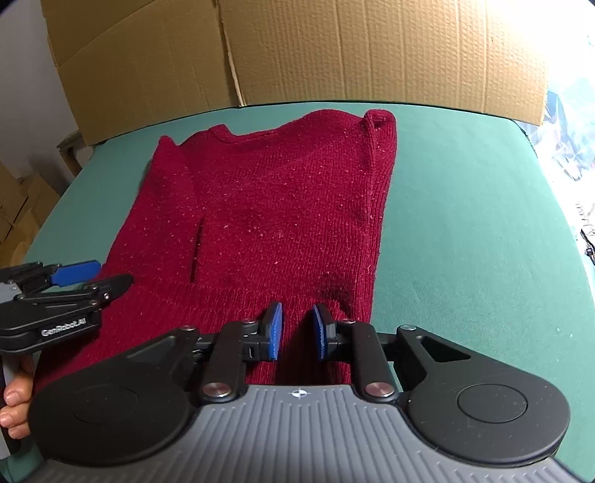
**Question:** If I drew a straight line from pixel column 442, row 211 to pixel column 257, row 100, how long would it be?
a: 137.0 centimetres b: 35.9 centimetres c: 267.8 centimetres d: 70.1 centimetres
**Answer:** b

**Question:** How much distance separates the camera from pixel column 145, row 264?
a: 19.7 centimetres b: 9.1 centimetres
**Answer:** a

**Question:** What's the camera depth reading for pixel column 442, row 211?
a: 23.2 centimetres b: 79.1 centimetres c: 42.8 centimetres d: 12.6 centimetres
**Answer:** a

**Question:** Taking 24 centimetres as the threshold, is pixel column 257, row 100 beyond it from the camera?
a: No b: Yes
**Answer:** b

